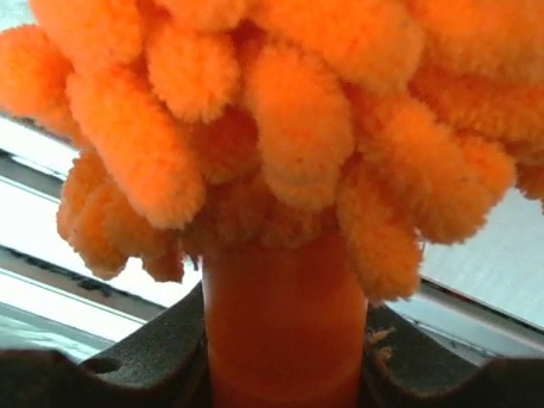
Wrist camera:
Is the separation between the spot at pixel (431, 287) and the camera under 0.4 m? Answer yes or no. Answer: Yes.
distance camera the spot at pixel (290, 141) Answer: 5.6 cm.
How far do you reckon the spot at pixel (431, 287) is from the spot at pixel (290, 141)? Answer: 15.1 cm.
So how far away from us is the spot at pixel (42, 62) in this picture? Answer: 5.9 cm.
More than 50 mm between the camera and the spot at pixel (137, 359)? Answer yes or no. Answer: Yes.
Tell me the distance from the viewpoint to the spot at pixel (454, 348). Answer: 20.0 cm.
